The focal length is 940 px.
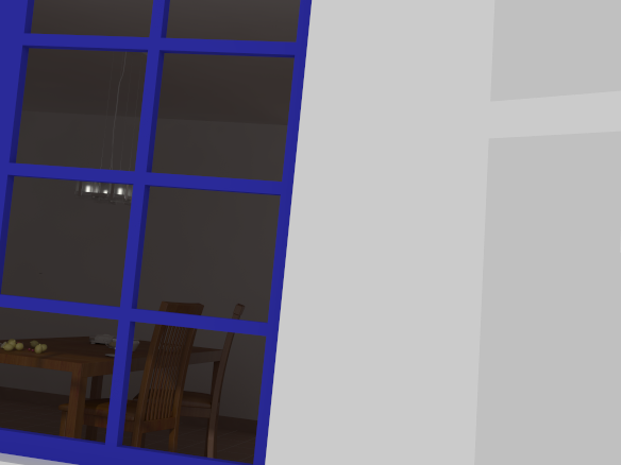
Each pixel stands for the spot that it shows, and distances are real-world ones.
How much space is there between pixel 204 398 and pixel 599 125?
393cm

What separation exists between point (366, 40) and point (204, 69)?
3.98m

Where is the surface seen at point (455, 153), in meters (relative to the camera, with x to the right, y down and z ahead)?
(0.32, -0.17, 2.05)

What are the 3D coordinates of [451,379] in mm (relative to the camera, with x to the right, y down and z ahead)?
(303, 317, 2010)

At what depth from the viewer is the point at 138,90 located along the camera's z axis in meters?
6.93

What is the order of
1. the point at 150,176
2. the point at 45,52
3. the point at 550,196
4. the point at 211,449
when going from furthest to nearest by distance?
the point at 45,52
the point at 211,449
the point at 150,176
the point at 550,196

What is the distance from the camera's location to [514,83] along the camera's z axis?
2.03 m

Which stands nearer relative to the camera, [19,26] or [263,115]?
[19,26]

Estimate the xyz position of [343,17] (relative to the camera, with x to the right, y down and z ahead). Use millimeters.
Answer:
(77, -489, 2151)

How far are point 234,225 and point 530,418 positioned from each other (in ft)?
19.5

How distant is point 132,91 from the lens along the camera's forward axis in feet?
22.9

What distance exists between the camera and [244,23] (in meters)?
4.83

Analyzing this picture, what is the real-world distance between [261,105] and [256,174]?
90 cm

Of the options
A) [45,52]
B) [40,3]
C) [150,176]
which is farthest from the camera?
[45,52]

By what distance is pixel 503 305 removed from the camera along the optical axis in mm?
1991

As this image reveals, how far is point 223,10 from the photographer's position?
4.63 m

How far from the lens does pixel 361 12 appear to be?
2139 millimetres

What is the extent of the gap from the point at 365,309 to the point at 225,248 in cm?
576

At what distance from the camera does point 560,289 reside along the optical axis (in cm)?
196

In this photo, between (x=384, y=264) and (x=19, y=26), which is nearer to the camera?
(x=384, y=264)

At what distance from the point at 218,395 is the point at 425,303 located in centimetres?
360

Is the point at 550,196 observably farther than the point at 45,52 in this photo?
No

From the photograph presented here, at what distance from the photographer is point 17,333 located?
8263 mm
